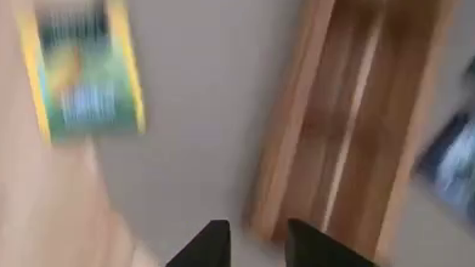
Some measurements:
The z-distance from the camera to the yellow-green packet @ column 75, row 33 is 24 centimeters.
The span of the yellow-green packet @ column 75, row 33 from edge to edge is 7 centimeters.
